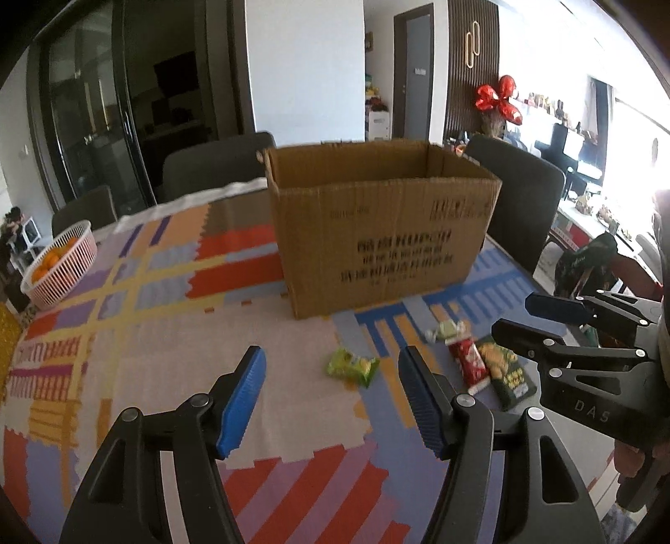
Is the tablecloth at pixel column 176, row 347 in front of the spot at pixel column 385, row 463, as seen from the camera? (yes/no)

no

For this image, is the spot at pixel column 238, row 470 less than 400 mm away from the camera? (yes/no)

yes

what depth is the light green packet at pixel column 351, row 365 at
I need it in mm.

about 227 mm

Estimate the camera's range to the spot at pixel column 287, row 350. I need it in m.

about 0.256 m

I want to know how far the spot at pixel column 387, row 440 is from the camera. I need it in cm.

about 18.7 cm

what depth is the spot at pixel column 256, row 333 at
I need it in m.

about 0.272 m

